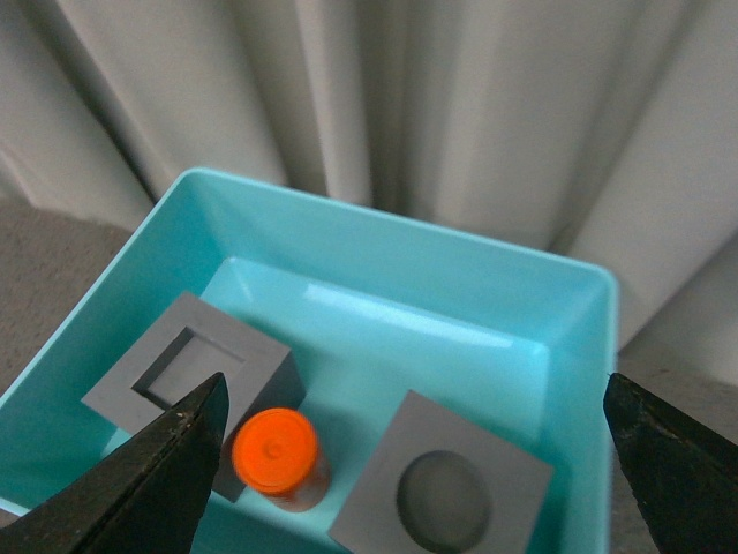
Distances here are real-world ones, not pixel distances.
The distance separating the spot at (6,216) and the spot at (90,47) is roughly 0.271 meters.
The 3D distance between the spot at (638,221) and the spot at (318,47) comes to 0.202 meters.
The range from the camera to the spot at (318,47) is 0.231 meters.
The spot at (90,47) has a depth from the camera of 0.262 meters.
The spot at (129,270) appears at a camera distance of 0.304 meters.
Seen from the camera, the spot at (6,216) lies at a depth of 0.441 meters.
Measured in 3D, the distance from the spot at (129,270) to the spot at (170,424) is 0.259 meters.
